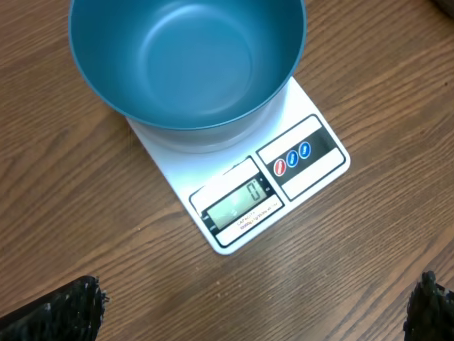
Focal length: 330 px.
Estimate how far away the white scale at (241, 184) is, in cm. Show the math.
Actual span ~ 15.1 cm
Edges: (174, 190), (308, 98)
Span in pixels = sqrt((308 - 174)**2 + (190 - 98)**2) = 163 px
Distance from the camera = focal length * actual span / span in pixels = 330 * 15.1 / 163 = 30.6 cm
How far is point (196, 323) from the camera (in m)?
0.287
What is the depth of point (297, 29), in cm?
24.3
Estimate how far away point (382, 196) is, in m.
0.318
